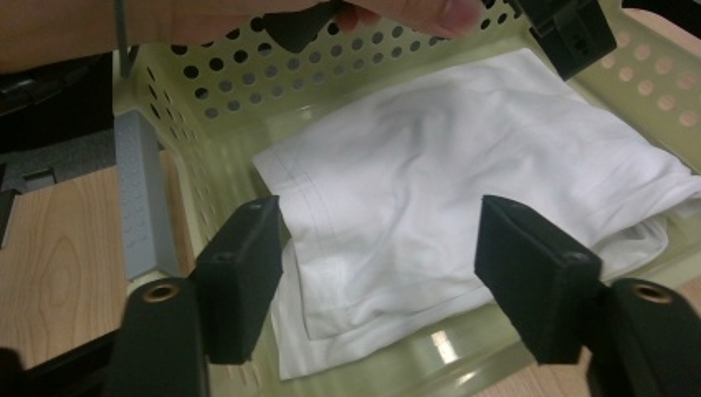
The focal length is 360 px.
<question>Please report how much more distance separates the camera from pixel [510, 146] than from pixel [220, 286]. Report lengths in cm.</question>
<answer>Approximately 13.7 centimeters.</answer>
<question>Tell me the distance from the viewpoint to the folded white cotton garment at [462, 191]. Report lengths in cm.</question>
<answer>Approximately 19.3 centimeters.</answer>
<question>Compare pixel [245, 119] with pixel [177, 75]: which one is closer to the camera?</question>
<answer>Pixel [177, 75].</answer>
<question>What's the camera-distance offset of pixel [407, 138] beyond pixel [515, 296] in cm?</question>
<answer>Approximately 13.0 centimeters.</answer>
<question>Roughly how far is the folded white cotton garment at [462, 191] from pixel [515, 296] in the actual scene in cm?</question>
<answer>Approximately 11.6 centimeters.</answer>
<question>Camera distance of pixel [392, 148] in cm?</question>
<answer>Approximately 20.7 centimeters.</answer>
